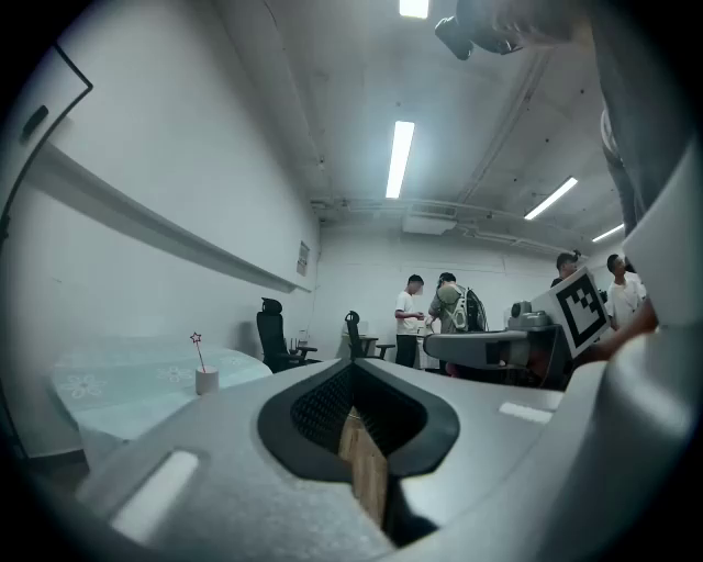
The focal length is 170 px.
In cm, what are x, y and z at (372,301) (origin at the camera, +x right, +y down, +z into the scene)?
(42.1, 44.1, 318.7)

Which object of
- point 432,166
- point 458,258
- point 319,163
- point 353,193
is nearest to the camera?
point 319,163

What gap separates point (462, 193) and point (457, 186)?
9.55 inches

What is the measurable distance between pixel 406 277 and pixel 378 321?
105.0cm

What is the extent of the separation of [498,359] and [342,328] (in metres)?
3.16

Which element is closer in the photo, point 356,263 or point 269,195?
point 269,195

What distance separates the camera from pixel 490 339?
0.364 ft

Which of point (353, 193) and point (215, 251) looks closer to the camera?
point (215, 251)

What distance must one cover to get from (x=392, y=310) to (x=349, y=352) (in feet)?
3.82

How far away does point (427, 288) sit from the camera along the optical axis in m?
3.16

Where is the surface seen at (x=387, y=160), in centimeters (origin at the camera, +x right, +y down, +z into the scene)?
(52.9, -174.2, 211.4)

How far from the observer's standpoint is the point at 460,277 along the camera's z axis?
10.344 feet

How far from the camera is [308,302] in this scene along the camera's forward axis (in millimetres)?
3123

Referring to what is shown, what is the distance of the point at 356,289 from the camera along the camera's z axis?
3.28 metres

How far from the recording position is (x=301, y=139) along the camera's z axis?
5.488 ft

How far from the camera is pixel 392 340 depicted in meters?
2.99

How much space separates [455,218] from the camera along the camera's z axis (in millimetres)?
2788
